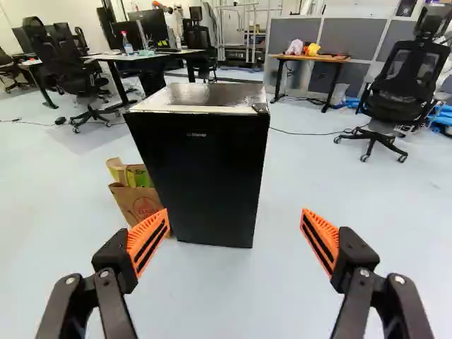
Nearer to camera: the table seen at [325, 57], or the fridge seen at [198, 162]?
fridge
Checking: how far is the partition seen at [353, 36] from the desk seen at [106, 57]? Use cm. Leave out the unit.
320
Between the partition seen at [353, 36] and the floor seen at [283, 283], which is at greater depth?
partition
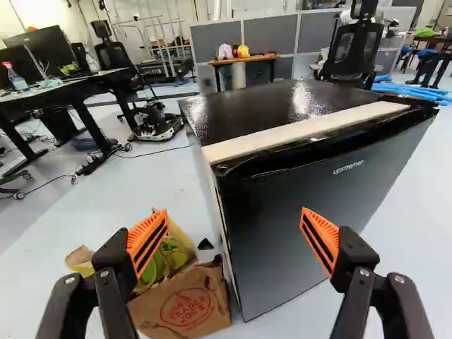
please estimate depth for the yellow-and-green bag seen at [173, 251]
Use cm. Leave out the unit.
81
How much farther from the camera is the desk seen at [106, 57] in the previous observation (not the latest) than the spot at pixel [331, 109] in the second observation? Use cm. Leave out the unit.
151
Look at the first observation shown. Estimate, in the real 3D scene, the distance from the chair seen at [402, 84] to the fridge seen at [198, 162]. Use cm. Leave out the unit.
177
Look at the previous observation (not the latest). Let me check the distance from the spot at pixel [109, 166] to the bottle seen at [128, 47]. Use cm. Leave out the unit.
183
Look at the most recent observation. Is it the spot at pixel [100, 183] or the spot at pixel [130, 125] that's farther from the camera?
spot at pixel [130, 125]
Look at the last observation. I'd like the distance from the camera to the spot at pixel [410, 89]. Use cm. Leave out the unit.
237
